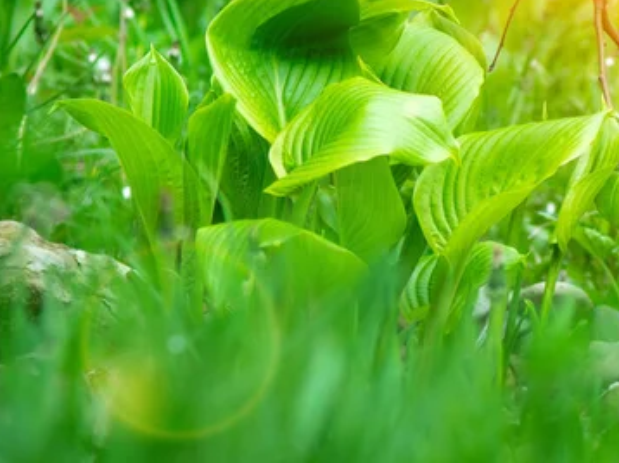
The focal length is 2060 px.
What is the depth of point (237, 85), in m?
1.893
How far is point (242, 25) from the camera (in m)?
1.897
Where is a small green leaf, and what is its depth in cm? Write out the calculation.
Position in the image: (158, 94)
Endpoints: (142, 57), (177, 139)
Size in pixels = sqrt((177 - 142)^2 + (139 - 57)^2) = 89 px
Actual size: about 8.4 cm
Depth = focal length * actual size / size in pixels = 2060 * 8.4 / 89 = 194.4 cm
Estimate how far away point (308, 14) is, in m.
1.892
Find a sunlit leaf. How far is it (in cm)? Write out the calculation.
Position in the image: (358, 133)
Endpoints: (270, 151), (445, 116)
Size in pixels = sqrt((445 - 270)^2 + (151 - 116)^2) = 178 px
Actual size: about 15.3 cm
Depth = focal length * actual size / size in pixels = 2060 * 15.3 / 178 = 177.1 cm
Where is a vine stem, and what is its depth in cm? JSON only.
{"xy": [602, 47], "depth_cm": 208.8}
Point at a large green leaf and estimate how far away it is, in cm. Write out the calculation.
Position in the image: (493, 178)
Endpoints: (422, 227), (602, 113)
Size in pixels = sqrt((602 - 422)^2 + (227 - 113)^2) = 213 px
Actual size: about 19.3 cm
Depth = focal length * actual size / size in pixels = 2060 * 19.3 / 213 = 186.7 cm
